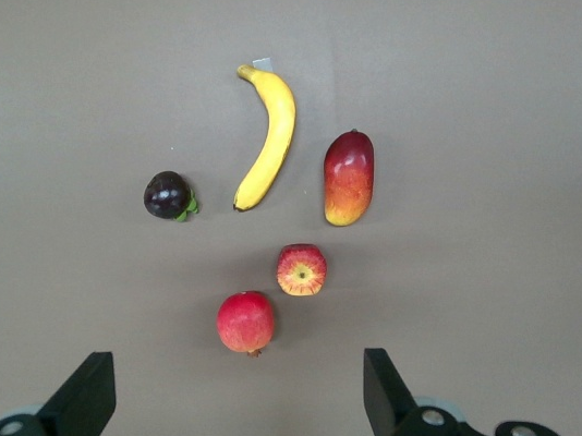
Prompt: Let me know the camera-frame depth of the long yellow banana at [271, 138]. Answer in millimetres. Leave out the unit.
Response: 538

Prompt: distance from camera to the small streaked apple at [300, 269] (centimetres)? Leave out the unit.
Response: 53

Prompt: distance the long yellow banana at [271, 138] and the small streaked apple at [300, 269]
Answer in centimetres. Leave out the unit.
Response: 17

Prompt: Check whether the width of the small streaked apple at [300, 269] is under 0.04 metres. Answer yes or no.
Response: no

